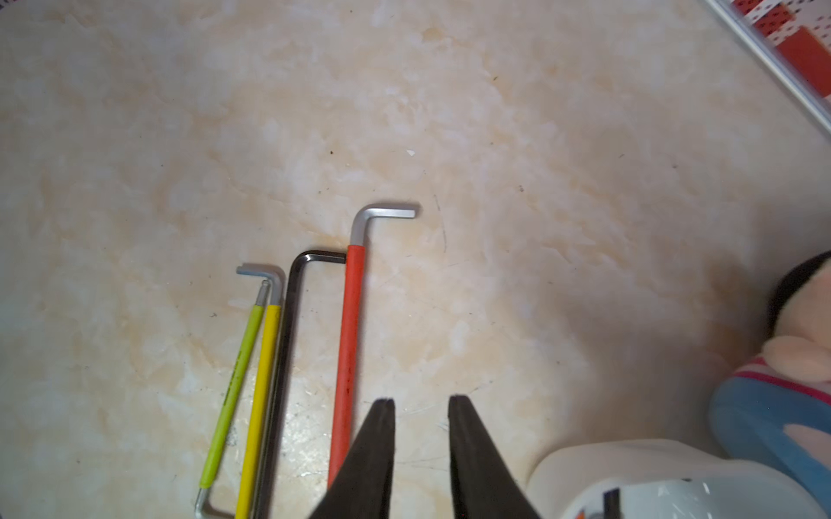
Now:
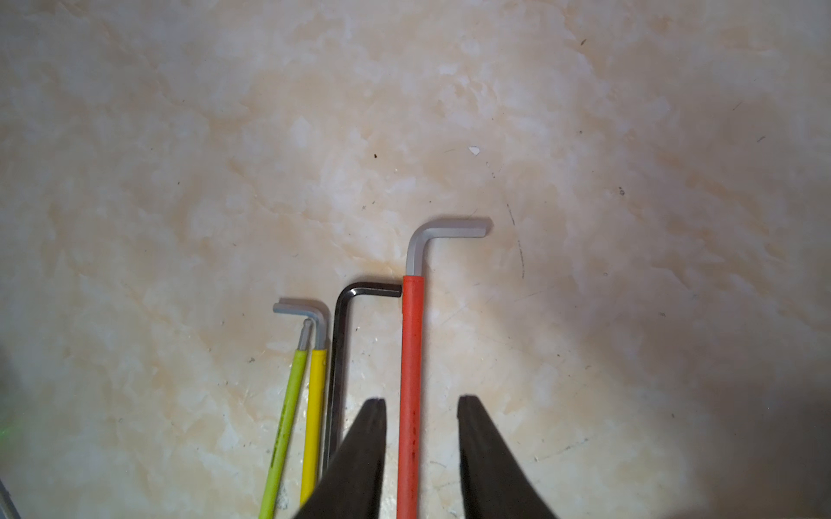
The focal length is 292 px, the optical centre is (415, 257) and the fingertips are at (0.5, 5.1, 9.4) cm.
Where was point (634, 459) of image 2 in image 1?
[528, 398]
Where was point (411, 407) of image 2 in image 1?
[349, 354]
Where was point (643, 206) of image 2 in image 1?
[537, 201]
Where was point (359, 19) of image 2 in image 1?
[324, 48]
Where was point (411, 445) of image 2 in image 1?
[345, 383]
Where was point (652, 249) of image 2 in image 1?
[543, 233]
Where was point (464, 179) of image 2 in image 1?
[401, 174]
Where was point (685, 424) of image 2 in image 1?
[567, 369]
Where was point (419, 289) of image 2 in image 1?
[360, 257]
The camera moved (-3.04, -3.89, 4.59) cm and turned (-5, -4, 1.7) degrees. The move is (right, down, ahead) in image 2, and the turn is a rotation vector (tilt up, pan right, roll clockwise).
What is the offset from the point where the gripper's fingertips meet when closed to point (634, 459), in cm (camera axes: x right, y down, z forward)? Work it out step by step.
In image 1: (528, 398)
Lens distortion: small
Corrected for the turn = (528, 398) rotated by (5, 4, -1.7) degrees = (551, 368)
Disparity in y = 368 - 459 = -91 px
Pixels from centre = 368 - 257 = 111 px
Depth = (focal length · move down - pixels from centre · move ahead) / disparity = (292 · (-3.89) - 111 · 4.59) / (-91) = (-1135.88 - 509.49) / (-91) = -1645.37 / (-91) = 18.1 cm
Right of the camera ≈ 13.6 cm
Down from the camera ≈ 11.8 cm
Offset = (right, down, depth) - fingertips = (13.6, 11.8, 18.1) - (0.5, 5.1, 9.4) = (13.1, 6.7, 8.7) cm
Between the fingers? no
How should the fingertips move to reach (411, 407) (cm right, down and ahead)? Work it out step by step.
In image 1: (349, 354)
Lens distortion: small
Corrected for the turn = (349, 354) rotated by (5, 4, -1.7) degrees = (374, 327)
Disparity in y = 327 - 407 = -80 px
Pixels from centre = 327 - 257 = 70 px
Depth = (focal length · move down - pixels from centre · move ahead) / disparity = (292 · (-3.89) - 70 · 4.59) / (-80) = (-1135.88 - 321.3) / (-80) = -1457.18 / (-80) = 18.2 cm
Right of the camera ≈ -0.2 cm
Down from the camera ≈ 8.8 cm
Offset = (right, down, depth) - fingertips = (-0.2, 8.8, 18.2) - (0.5, 5.1, 9.4) = (-0.7, 3.7, 8.8) cm
Between the fingers? no
